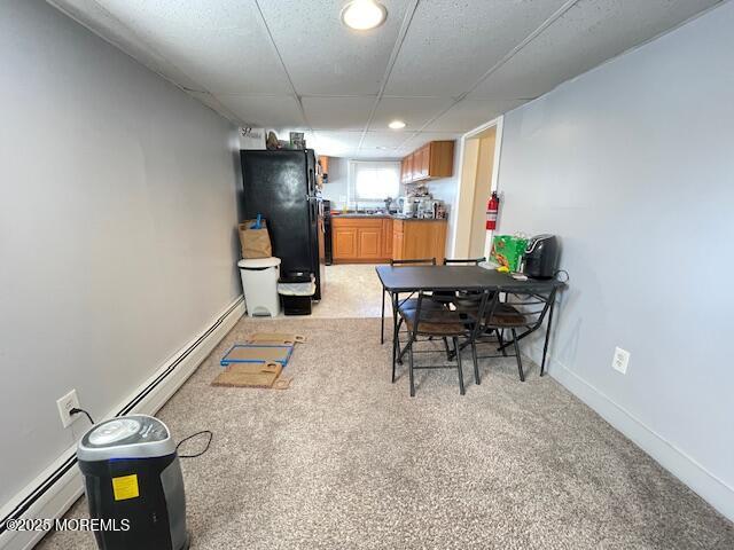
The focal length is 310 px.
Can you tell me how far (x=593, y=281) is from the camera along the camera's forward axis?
187 cm

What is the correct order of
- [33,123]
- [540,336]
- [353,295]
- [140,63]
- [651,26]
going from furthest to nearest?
[353,295], [540,336], [140,63], [651,26], [33,123]

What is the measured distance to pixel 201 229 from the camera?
7.97 feet

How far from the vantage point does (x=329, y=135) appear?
3.83 m

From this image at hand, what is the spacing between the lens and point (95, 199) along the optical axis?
1.41m

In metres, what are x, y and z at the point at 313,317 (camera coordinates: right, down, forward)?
(-0.57, 0.46, 3.25)

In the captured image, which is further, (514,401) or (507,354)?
(507,354)

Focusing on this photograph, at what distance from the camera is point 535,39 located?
1.47 meters

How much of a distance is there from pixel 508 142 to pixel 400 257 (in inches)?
100

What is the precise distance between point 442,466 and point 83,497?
1577 millimetres

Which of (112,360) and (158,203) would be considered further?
(158,203)

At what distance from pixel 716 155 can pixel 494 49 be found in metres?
1.07

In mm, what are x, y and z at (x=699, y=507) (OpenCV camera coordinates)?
(1383, 967, 1273)

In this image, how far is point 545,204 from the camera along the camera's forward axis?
2262mm

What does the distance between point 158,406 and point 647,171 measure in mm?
2948

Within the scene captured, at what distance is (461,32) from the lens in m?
1.41

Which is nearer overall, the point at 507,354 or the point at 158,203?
the point at 158,203

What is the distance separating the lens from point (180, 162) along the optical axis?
2148 mm

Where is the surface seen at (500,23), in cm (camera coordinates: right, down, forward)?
(58, -110, 133)

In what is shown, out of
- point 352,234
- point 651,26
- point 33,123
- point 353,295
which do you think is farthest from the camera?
point 352,234

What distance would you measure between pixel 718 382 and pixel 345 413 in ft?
5.64

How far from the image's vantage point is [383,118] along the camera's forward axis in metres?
2.95

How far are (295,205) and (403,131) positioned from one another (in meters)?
1.53
